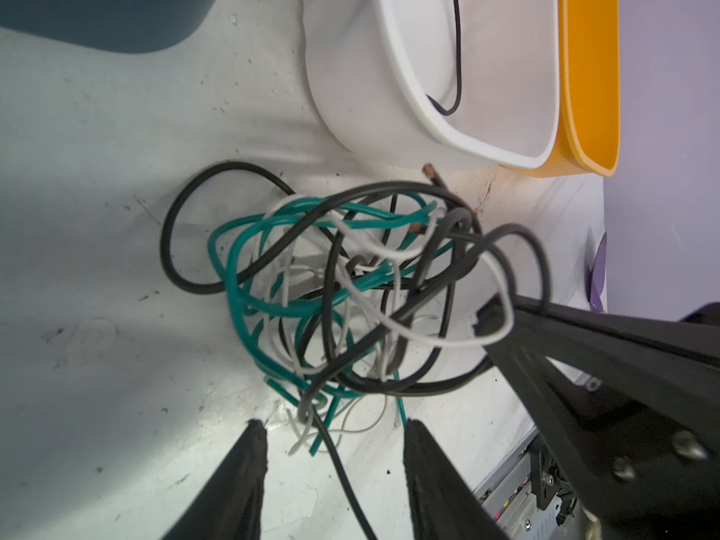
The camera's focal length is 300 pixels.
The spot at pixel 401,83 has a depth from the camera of 0.105 metres.
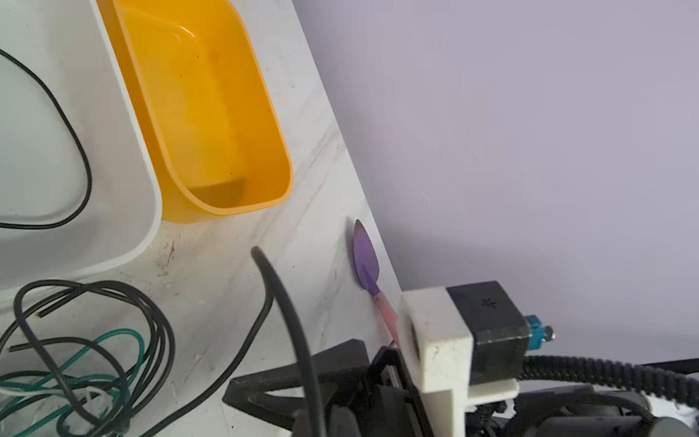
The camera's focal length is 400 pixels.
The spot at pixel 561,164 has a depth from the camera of 0.631 metres.
